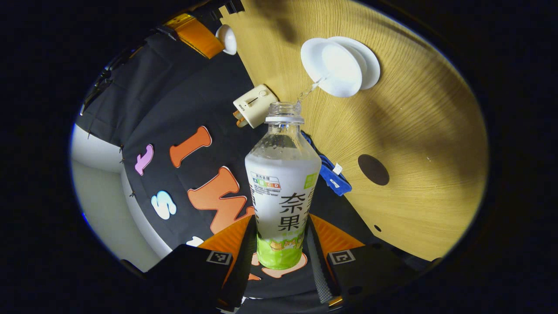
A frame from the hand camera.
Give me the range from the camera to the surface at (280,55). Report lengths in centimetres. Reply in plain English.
The range from the camera to the surface at (280,55) is 24.6 cm.
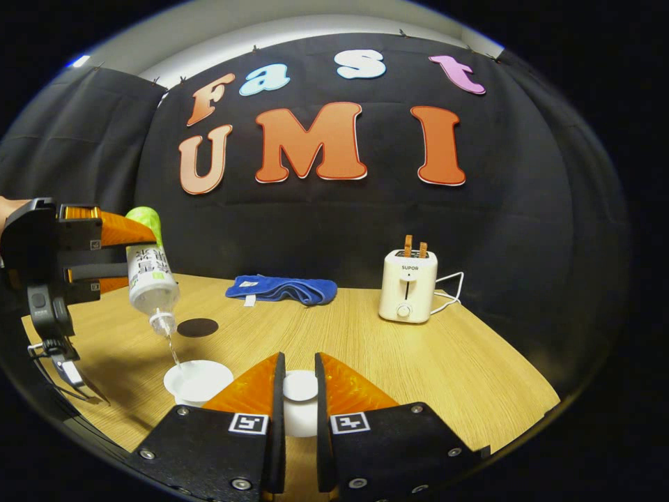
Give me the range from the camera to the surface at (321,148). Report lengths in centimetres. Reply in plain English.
The range from the camera to the surface at (321,148) is 59.9 cm.
